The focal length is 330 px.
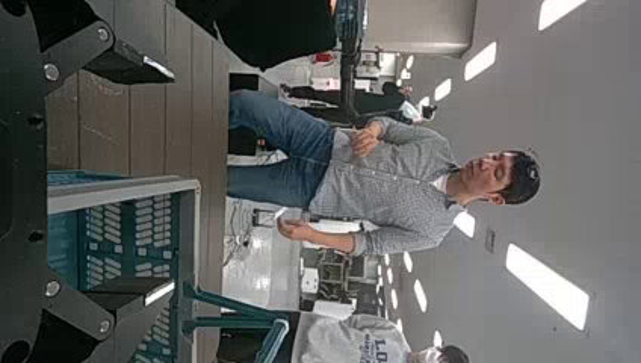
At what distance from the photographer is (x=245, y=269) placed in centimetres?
317.8

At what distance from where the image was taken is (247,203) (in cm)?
323.5

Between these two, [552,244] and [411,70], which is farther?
[411,70]

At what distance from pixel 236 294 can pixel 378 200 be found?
2.175 m

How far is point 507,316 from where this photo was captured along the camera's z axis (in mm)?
3305

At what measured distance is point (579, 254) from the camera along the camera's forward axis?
263.5 centimetres

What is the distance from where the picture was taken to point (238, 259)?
300.6 centimetres

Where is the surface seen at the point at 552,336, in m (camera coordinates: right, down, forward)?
(1.930, 1.274, 2.730)

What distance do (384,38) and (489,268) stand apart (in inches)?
149.42

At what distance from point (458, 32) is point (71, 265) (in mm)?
5945

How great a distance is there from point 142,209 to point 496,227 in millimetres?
4114

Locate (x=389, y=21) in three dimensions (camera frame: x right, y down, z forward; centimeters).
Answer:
(107.4, -263.0, 525.3)

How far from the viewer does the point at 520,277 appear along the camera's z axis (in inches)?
127.79

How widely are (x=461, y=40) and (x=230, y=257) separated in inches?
190.04

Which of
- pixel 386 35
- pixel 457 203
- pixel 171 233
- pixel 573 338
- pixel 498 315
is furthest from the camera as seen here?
pixel 386 35

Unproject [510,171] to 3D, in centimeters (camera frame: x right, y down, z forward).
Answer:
(66.9, -4.8, 116.3)

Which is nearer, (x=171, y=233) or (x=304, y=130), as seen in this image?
(x=171, y=233)

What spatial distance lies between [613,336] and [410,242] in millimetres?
2055

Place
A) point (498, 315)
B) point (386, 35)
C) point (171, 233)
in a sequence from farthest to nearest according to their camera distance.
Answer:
1. point (386, 35)
2. point (498, 315)
3. point (171, 233)

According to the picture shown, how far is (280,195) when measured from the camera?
1381 mm

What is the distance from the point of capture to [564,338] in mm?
2608

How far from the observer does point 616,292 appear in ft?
7.524

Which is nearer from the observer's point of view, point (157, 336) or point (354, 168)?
point (157, 336)
